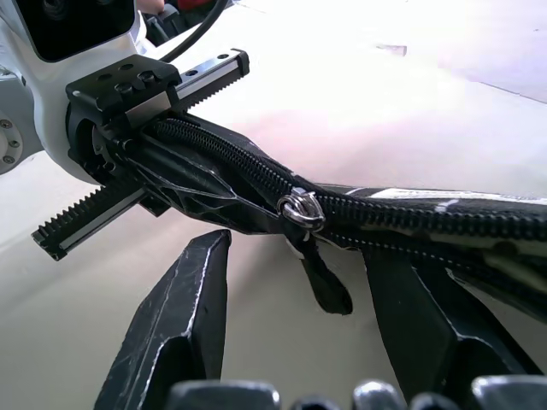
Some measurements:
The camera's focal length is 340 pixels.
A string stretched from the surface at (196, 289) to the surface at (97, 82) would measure 103mm.
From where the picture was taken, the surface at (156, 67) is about 134mm away.
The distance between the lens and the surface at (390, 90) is 249mm.
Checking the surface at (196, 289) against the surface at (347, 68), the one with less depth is the surface at (196, 289).
